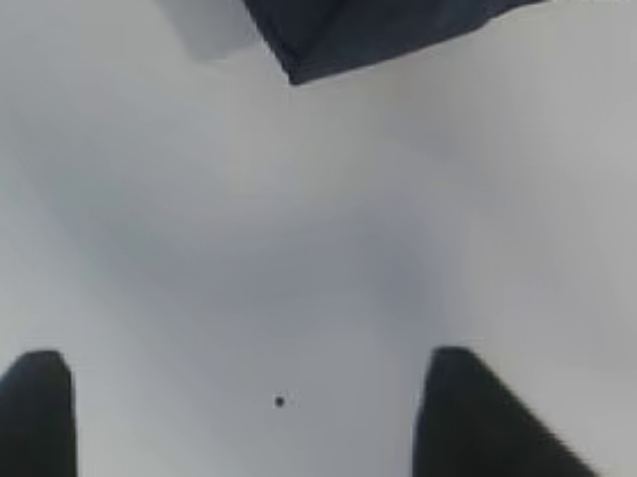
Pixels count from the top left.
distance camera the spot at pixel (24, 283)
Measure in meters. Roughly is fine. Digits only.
0.32
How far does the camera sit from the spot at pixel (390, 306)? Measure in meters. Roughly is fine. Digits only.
0.34
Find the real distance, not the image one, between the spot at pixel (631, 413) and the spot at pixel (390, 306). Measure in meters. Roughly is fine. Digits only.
0.08
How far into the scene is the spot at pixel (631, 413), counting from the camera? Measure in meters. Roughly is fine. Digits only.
0.35
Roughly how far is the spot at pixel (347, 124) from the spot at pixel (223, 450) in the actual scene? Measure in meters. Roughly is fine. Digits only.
0.11
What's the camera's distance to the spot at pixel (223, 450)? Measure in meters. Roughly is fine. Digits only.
0.32
